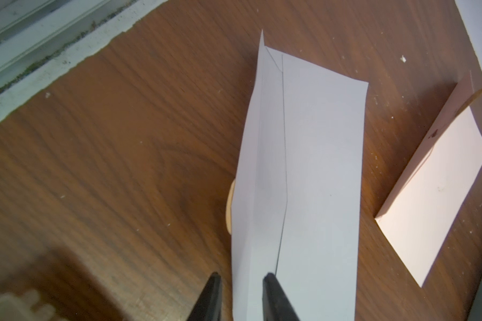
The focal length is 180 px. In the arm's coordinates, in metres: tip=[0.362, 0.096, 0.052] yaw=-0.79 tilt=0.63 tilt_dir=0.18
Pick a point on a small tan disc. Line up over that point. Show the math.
Small tan disc: pixel (229, 211)
Spot straight below the gripper: (221, 253)
Offset right in the image ≈ 0.006 m
Offset up in the image ≈ 0.027 m
Image right, in the arm's axes = (cos(yaw), sin(yaw)) = (cos(-0.79), sin(-0.79)) = (0.704, -0.710)
Image up, in the arm's axes = (-sin(yaw), cos(yaw)) = (0.710, 0.704)
Move = offset right · image right + offset up · image up = 0.006 · (0.704, -0.710) + 0.027 · (0.710, 0.704) = (0.023, 0.015) m
New position = tip + move = (0.362, 0.096) + (0.023, 0.015) = (0.385, 0.111) m
Length of the move = √(0.023² + 0.015²) = 0.027 m
Lined up to begin with (within 0.02 m)? 0.027 ≥ 0.02, so no
